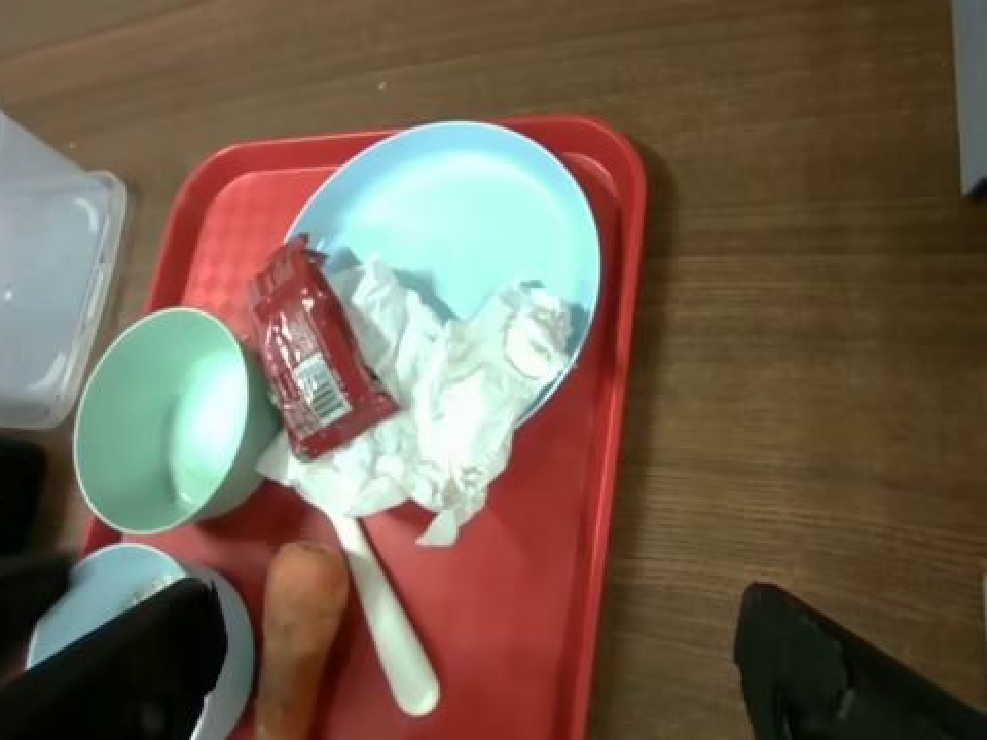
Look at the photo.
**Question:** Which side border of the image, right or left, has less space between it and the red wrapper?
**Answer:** left

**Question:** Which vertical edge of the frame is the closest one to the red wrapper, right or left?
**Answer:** left

